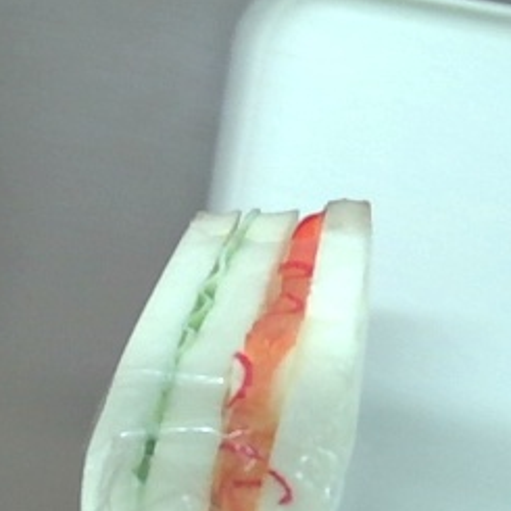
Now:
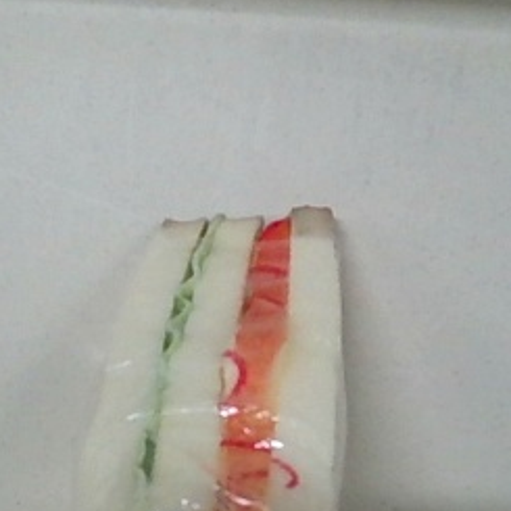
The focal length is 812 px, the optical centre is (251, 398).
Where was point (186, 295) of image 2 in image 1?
moved
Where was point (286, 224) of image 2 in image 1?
moved
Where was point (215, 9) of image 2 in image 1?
out of view
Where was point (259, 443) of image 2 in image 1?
moved
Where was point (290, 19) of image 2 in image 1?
out of view
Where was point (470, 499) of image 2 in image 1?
out of view
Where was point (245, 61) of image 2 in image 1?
out of view
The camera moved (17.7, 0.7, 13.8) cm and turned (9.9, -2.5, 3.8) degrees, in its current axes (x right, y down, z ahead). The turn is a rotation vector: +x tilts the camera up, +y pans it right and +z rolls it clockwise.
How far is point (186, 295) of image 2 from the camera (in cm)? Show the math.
Same point in image 1: it moved, so can't triangulate
Estimated depth ≈ 17.3 cm
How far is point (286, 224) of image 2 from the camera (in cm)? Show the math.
Same point in image 1: it moved, so can't triangulate
Estimated depth ≈ 19.8 cm
